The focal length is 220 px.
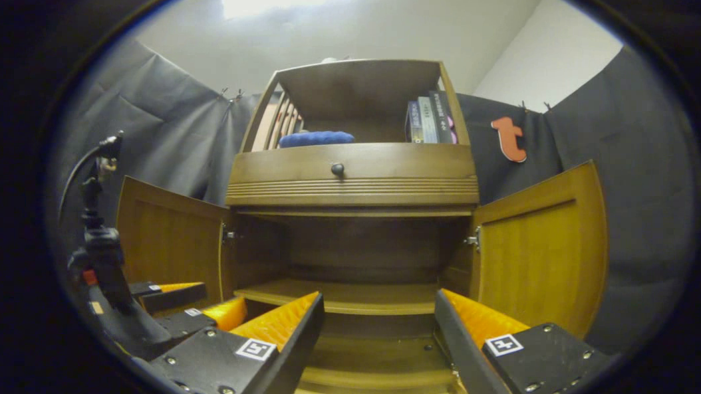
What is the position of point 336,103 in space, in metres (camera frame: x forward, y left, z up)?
(0.812, 0.067, 0.439)

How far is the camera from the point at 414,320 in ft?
1.984

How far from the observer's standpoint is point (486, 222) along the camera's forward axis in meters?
0.301

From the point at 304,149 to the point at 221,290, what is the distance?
402 millimetres

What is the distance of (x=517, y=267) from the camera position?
204 mm

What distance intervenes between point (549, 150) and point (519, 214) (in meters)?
1.043

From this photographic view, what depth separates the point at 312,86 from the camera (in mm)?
711

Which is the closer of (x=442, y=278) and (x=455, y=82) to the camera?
(x=442, y=278)

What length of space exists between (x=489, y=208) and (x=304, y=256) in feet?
2.151

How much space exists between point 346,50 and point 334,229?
74.02 inches

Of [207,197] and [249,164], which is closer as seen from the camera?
[249,164]

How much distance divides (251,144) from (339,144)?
262 millimetres

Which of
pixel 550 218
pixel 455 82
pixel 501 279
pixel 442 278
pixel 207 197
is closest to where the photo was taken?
pixel 550 218

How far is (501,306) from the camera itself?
0.215m

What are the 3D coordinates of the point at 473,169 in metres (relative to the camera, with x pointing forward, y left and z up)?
(0.367, -0.241, 0.066)

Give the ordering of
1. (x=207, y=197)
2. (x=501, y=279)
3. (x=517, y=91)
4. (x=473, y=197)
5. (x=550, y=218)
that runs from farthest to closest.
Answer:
(x=517, y=91), (x=207, y=197), (x=473, y=197), (x=501, y=279), (x=550, y=218)

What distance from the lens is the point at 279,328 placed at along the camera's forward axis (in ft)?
0.300

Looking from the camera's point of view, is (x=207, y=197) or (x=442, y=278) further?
(x=207, y=197)

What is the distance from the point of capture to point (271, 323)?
96mm

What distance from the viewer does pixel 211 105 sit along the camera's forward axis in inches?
30.24

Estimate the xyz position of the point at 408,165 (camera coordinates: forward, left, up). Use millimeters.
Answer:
(389, -109, 70)

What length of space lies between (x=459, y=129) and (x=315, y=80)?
1.815ft

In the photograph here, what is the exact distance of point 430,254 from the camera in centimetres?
65.2
